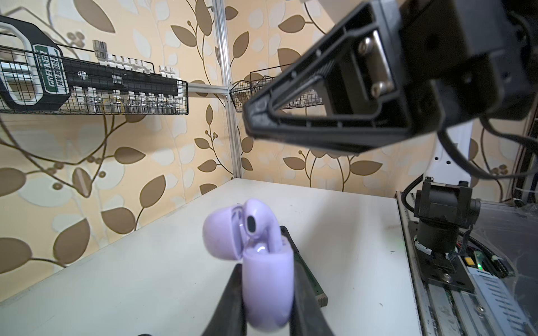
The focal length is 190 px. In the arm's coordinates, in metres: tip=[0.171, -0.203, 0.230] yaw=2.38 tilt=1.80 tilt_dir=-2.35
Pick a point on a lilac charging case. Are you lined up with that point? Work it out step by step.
Lilac charging case: at (268, 268)
Going straight down, the gripper lands: below the picture
Error right in the picture ≈ 0.003 m
Error up in the picture ≈ -0.025 m (as if seen from straight overhead; perspective puts the point's pixel above the landing spot)
Picture right, in the arm's axes = (cos(yaw), sin(yaw)) = (cos(2.38), sin(2.38)) = (-0.724, 0.690)
Picture up, in the arm's axes = (-sin(yaw), cos(yaw)) = (-0.690, -0.724)
Move = error right * picture right + error up * picture up = 0.003 * (-0.724, 0.690) + (-0.025) * (-0.690, -0.724) = (0.015, 0.020) m
Target = tip + move = (0.171, -0.203) + (0.015, 0.020) = (0.186, -0.183) m
Distance to move = sqrt(0.015^2 + 0.020^2) = 0.025 m
Lined up (within 0.02 m)? 0.025 >= 0.02, so no
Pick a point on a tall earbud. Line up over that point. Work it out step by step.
Tall earbud: at (260, 219)
Going straight down, the gripper lands: below the picture
Error right in the picture ≈ 0.000 m
Error up in the picture ≈ -0.013 m (as if seen from straight overhead; perspective puts the point's pixel above the landing spot)
Picture right, in the arm's axes = (cos(yaw), sin(yaw)) = (cos(2.38), sin(2.38)) = (-0.724, 0.690)
Picture up, in the arm's axes = (-sin(yaw), cos(yaw)) = (-0.690, -0.724)
Move = error right * picture right + error up * picture up = 0.000 * (-0.724, 0.690) + (-0.013) * (-0.690, -0.724) = (0.009, 0.009) m
Target = tip + move = (0.171, -0.203) + (0.009, 0.009) = (0.180, -0.194) m
Distance to move = sqrt(0.009^2 + 0.009^2) = 0.013 m
Lined up before moving (within 0.02 m)? 0.013 < 0.02, so yes
